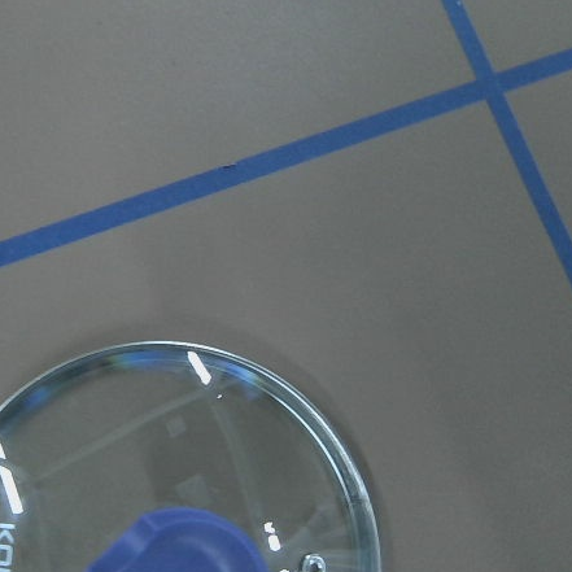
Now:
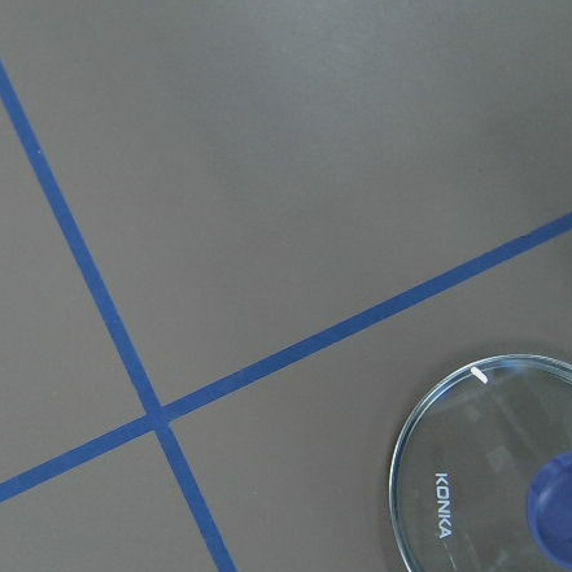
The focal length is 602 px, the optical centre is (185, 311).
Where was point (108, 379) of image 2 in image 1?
out of view
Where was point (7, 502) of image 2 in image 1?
out of view
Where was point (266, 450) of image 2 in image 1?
out of view
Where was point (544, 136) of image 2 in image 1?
[280, 25]
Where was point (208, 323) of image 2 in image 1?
out of view
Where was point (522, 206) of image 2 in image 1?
[231, 124]
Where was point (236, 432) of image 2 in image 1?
out of view
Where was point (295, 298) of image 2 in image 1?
out of view
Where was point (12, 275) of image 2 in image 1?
out of view
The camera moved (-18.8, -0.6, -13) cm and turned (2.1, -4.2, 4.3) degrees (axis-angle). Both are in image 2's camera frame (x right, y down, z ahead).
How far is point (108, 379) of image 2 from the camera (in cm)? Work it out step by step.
Same point in image 1: out of view, so can't triangulate
Depth by eye ~ 36.7 cm
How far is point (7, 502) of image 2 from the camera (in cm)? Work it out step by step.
Same point in image 1: out of view, so can't triangulate
Depth by eye ~ 35.3 cm
